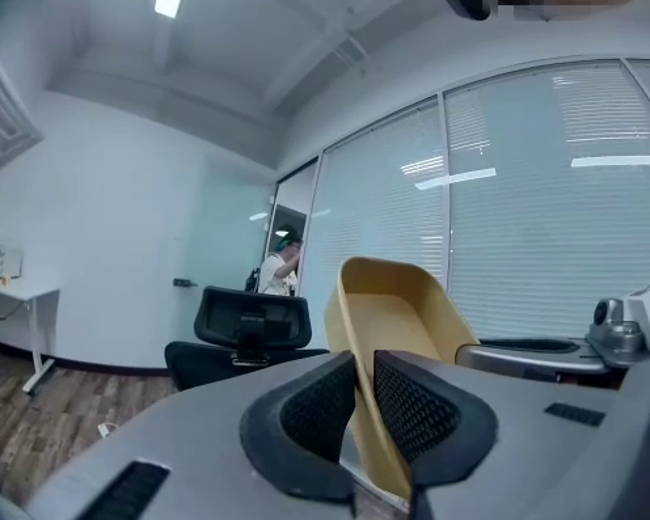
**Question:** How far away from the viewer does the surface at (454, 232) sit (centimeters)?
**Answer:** Estimated at 70.0 centimeters.

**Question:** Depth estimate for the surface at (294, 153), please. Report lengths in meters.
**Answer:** About 2.068 meters.

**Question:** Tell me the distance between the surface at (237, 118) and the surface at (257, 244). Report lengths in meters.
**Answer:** 1.574 meters

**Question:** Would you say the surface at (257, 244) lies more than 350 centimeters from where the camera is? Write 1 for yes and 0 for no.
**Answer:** 0

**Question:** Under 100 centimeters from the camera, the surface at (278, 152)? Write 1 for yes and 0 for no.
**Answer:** 0

